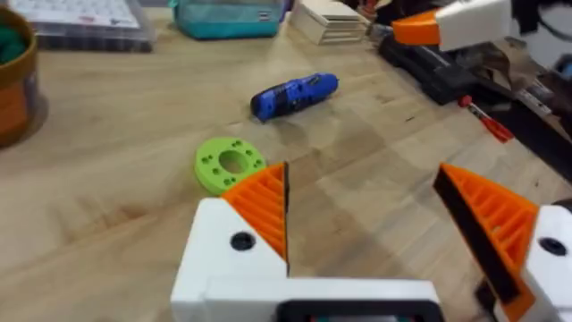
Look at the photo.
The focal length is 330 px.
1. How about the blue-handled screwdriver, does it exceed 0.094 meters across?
no
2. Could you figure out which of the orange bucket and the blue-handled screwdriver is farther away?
the blue-handled screwdriver
